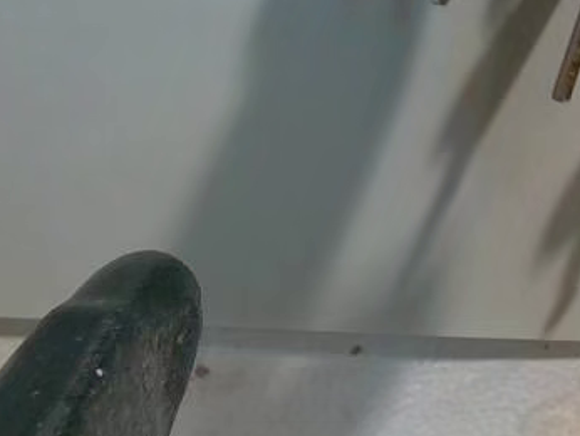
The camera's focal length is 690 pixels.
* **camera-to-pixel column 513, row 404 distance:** 27 cm
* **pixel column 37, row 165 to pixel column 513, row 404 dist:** 20 cm
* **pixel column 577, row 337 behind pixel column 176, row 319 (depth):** 17 cm
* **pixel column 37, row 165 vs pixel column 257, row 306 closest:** pixel column 37, row 165
